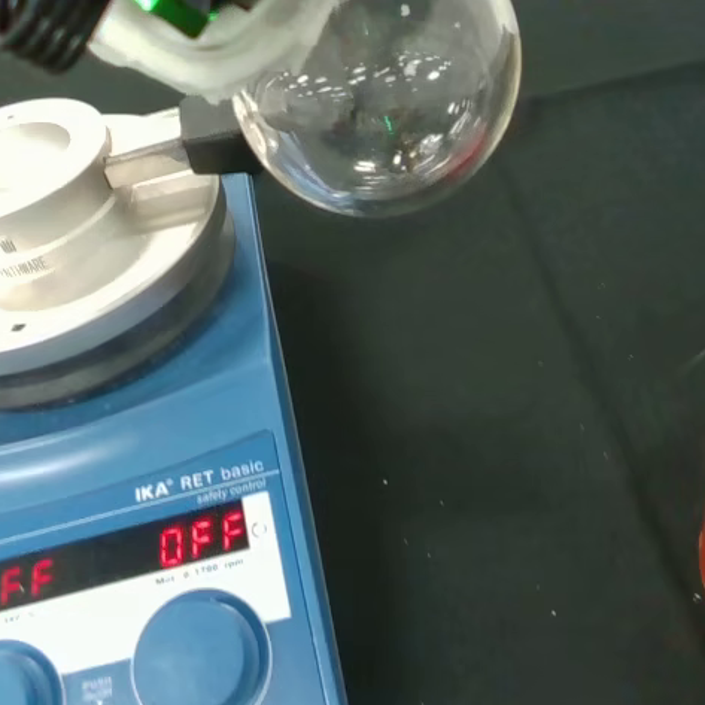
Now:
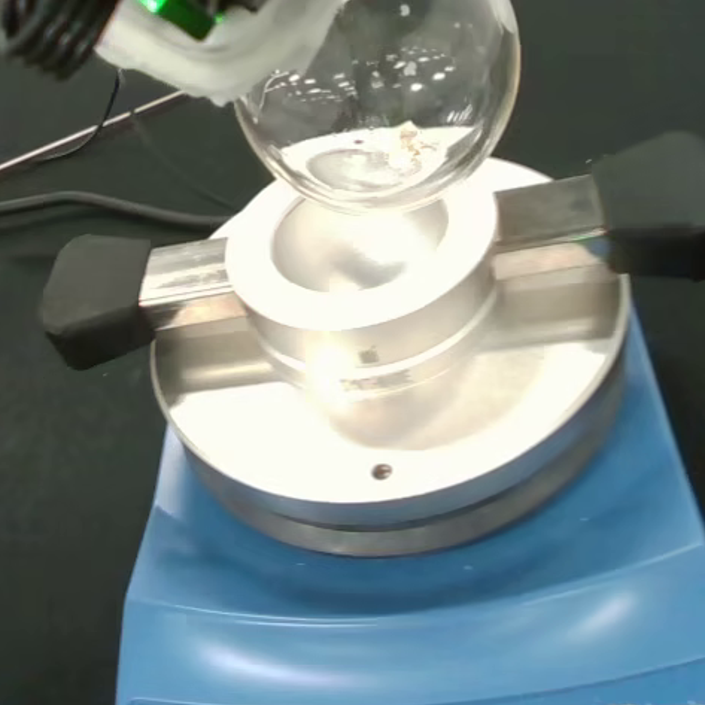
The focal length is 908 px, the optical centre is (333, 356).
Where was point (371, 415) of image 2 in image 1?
[19, 296]
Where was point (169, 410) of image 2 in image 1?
out of view
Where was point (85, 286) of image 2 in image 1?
out of view
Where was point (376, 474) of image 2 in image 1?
[14, 329]
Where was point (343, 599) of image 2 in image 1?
[7, 439]
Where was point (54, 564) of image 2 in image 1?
out of view
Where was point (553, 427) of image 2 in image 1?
[149, 282]
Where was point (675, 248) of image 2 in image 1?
[228, 147]
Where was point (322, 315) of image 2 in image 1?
out of view
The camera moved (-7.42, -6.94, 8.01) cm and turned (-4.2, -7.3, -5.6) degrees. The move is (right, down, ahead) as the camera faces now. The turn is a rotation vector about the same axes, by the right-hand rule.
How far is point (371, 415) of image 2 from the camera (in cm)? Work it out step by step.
In image 1: (19, 296)
Lens distortion: small
Corrected for the turn = (19, 296) rotated by (4.2, 7.3, 5.6) degrees = (152, 208)
Shift in x = 152 - 371 = -219 px
Pixels from centre = 152 - 333 = -181 px
Depth = (focal length * move right - pixels from centre * move ahead) / shift = (908 * (-7.42) - (-181) * 8.01) / (-219) = (-6737.36 - (-1449.81)) / (-219) = -5287.55 / (-219) = 24.1 cm
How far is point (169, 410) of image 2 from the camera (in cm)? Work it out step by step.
In image 1: out of view, so can't triangulate
Depth by eye ≈ 26.3 cm
